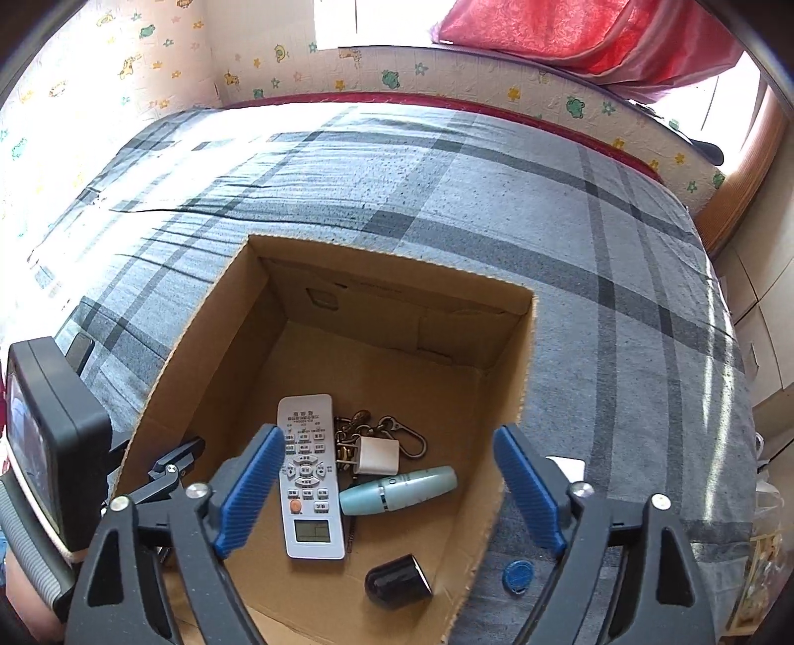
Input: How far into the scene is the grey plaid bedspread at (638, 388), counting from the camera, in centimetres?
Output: ~25.8 centimetres
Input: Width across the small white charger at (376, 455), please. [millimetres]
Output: ~32 millimetres
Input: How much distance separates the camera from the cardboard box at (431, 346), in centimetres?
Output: ~26.1 centimetres
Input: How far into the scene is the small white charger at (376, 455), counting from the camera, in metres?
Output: ~0.210 metres
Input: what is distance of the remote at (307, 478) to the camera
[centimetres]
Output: ~21.2 centimetres
